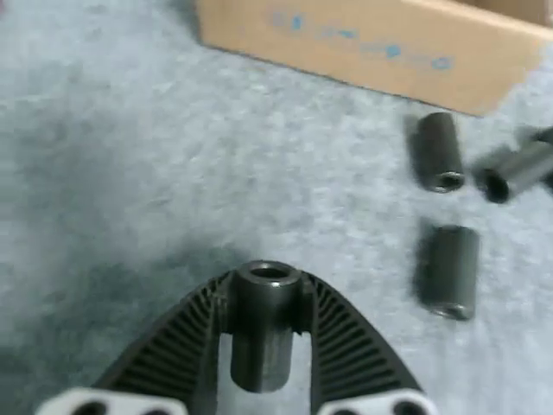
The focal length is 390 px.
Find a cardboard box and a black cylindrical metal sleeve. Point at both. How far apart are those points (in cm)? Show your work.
Cardboard box: pixel (455, 55), depth: about 17.0 cm
Black cylindrical metal sleeve: pixel (450, 284), depth: about 14.8 cm
Gap in the image plane: about 9.6 cm
Depth gap = 17.0 - 14.8 = 2.2 cm
Total distance = sqrt(gap in the image plane^2 + depth gap^2) = sqrt(9.6^2 + 2.2^2) = 9.8 cm
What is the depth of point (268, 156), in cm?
17.8
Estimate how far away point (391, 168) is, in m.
0.183
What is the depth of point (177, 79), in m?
0.190
